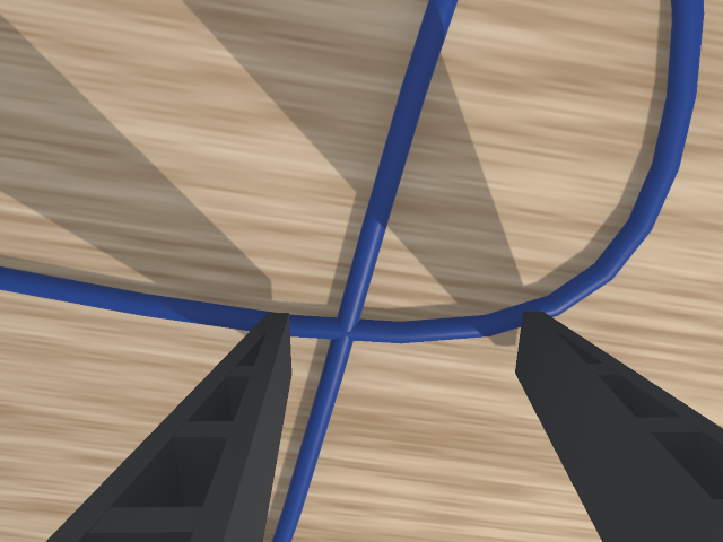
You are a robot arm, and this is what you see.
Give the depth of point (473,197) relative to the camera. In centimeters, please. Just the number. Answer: 10.4
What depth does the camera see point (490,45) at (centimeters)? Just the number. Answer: 9.4
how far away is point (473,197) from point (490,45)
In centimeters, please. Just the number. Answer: 2.8
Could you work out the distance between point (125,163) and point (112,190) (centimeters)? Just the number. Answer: 0.7
